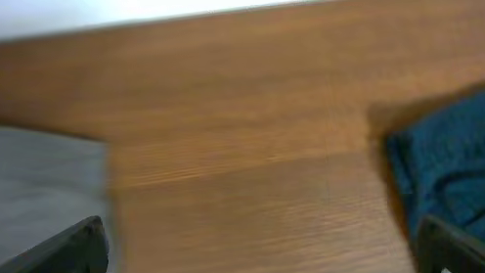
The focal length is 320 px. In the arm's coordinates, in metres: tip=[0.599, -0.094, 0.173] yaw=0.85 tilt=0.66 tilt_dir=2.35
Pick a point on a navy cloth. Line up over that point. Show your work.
Navy cloth: pixel (482, 159)
Where the gripper would land: (250, 202)
Error right in the picture ≈ 0.209 m
Error up in the picture ≈ 0.038 m
Picture right, in the arm's axes = (cos(yaw), sin(yaw)) = (cos(0.85), sin(0.85)) = (0.660, 0.751)
Picture up, in the arm's axes = (-sin(yaw), cos(yaw)) = (-0.751, 0.660)
Move = error right × picture right + error up × picture up = 0.209 × (0.660, 0.751) + 0.038 × (-0.751, 0.660) = (0.109, 0.182) m
New position = tip + move = (0.599, -0.094) + (0.109, 0.182) = (0.708, 0.088) m
Length of the move = √(0.109² + 0.182²) = 0.212 m
Lined up to begin with (within 0.02 m)? 0.212 ≥ 0.02, so no
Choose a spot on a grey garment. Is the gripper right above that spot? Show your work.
Grey garment: pixel (28, 174)
Where the gripper would land: (250, 202)
Error right in the picture ≈ -0.179 m
Error up in the picture ≈ 0.021 m
Picture right, in the arm's axes = (cos(yaw), sin(yaw)) = (cos(0.85), sin(0.85)) = (0.660, 0.751)
Picture up, in the arm's axes = (-sin(yaw), cos(yaw)) = (-0.751, 0.660)
Move = error right × picture right + error up × picture up = -0.179 × (0.660, 0.751) + 0.021 × (-0.751, 0.660) = (-0.134, -0.121) m
New position = tip + move = (0.599, -0.094) + (-0.134, -0.121) = (0.465, -0.215) m
Length of the move = √((-0.134)² + (-0.121)²) = 0.181 m
Lined up (within 0.02 m)? 0.181 ≥ 0.02, so no
